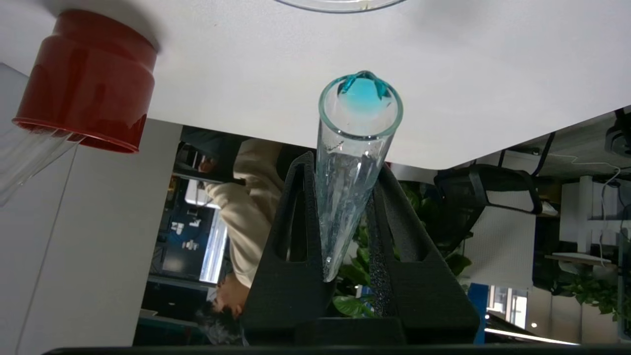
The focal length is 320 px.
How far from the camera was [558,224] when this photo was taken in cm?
291.5

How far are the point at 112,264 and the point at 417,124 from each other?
0.700 metres

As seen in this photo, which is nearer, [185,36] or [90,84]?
[90,84]

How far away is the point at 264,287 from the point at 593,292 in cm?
353.2

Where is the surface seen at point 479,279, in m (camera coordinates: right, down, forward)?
(1.226, 0.765, 2.319)

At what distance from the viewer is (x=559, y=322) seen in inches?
136.11

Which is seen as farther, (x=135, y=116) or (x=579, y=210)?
(x=579, y=210)

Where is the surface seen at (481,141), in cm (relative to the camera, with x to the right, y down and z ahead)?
(18.7, -3.7, 35.0)

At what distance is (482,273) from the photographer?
2.318 meters

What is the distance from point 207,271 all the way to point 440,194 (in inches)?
105.31

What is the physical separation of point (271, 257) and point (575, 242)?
353.2 cm

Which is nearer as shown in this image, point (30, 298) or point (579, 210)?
point (30, 298)

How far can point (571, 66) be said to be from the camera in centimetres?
19.4

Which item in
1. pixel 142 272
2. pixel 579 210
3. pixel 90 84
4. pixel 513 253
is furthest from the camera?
pixel 579 210

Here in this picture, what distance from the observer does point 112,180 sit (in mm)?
646

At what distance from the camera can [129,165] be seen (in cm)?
70.2

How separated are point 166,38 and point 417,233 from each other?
0.253 meters

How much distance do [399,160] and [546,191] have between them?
3234 millimetres

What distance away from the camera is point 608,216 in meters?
2.511

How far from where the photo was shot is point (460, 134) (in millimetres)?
342

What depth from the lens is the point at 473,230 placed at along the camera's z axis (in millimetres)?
2308

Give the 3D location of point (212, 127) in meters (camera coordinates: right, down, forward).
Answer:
(-0.163, -0.076, 0.516)

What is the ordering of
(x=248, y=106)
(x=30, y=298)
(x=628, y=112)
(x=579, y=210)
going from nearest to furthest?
(x=628, y=112)
(x=248, y=106)
(x=30, y=298)
(x=579, y=210)
